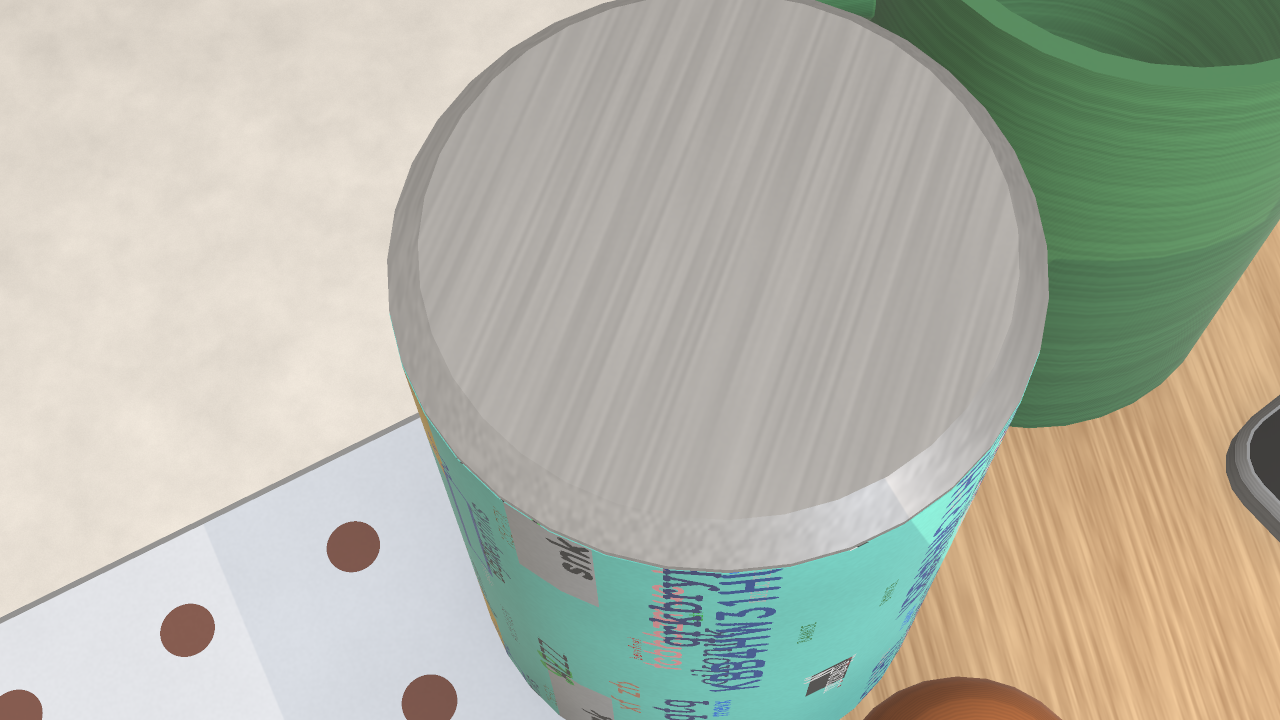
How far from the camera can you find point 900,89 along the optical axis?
187mm

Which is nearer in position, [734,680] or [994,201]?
[994,201]

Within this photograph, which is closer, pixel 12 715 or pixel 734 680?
pixel 734 680

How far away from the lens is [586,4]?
4.136ft

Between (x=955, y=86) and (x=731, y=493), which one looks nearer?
(x=731, y=493)

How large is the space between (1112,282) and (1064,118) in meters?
0.042

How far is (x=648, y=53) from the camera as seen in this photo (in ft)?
0.622

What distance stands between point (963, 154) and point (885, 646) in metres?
0.080

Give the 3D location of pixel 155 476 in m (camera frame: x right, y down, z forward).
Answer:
(-0.327, 0.079, 1.101)

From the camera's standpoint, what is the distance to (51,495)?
109.6 centimetres

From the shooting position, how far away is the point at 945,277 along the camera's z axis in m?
0.177

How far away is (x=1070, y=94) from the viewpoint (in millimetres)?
200

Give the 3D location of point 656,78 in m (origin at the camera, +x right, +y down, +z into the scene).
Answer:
(0.002, -0.032, 0.188)

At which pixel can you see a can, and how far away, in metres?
[713, 347], 0.174 metres

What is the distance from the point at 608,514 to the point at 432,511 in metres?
0.122

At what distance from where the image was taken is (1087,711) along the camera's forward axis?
0.874ft

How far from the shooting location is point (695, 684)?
0.211 metres

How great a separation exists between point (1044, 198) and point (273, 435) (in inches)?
37.19
